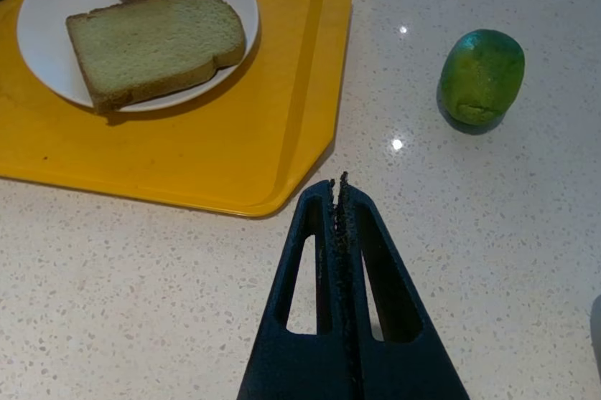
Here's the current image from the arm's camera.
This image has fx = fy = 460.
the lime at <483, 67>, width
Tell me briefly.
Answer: That'd be about 5.6 centimetres.
